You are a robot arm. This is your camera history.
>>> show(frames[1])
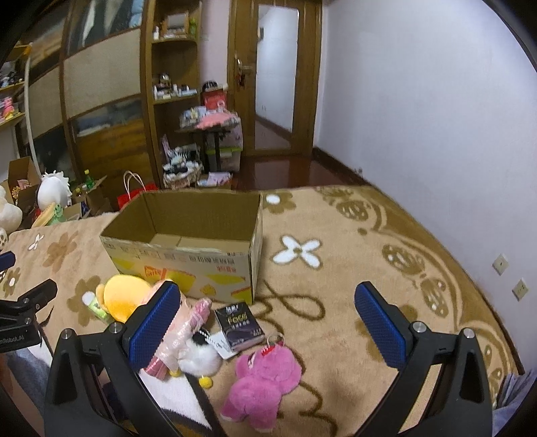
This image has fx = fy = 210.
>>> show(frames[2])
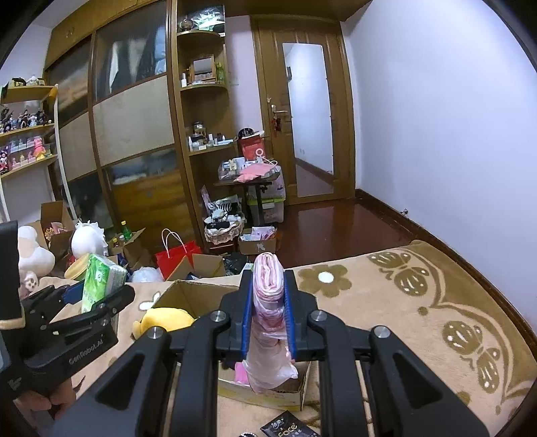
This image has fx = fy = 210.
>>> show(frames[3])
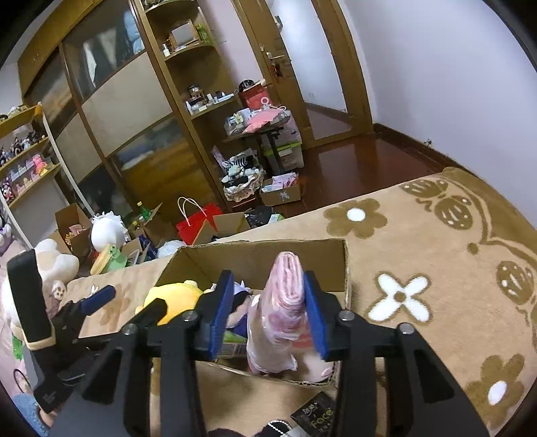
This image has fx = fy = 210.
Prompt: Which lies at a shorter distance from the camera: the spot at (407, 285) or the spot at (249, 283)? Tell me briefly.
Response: That would be the spot at (407, 285).

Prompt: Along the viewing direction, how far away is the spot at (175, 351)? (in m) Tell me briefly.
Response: About 0.05 meters from the camera.

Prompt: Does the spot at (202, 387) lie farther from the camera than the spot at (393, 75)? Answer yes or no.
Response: no

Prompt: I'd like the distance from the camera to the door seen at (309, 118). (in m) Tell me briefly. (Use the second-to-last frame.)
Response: 1.77 meters from the camera.

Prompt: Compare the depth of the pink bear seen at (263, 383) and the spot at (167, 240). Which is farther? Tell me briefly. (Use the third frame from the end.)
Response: The more distant is the spot at (167, 240).

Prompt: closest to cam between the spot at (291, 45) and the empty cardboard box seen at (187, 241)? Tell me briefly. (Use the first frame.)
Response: It's the empty cardboard box seen at (187, 241).

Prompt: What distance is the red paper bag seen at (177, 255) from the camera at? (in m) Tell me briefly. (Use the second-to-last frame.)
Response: The red paper bag seen at (177, 255) sits about 0.91 meters away.

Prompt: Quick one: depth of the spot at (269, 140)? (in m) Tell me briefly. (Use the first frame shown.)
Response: It's 2.06 meters away.

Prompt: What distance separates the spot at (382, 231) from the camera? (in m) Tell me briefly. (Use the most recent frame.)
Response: Looks like 0.31 meters.

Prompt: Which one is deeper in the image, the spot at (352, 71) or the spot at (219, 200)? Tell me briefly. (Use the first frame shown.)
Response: I'd go with the spot at (352, 71).

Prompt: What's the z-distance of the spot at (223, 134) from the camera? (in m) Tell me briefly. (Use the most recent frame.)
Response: 1.36 meters or so.

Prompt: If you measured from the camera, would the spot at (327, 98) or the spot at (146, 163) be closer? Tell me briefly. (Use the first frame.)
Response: Looks like the spot at (146, 163).

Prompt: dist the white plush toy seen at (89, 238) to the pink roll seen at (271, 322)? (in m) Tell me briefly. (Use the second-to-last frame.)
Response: Just about 1.14 meters.

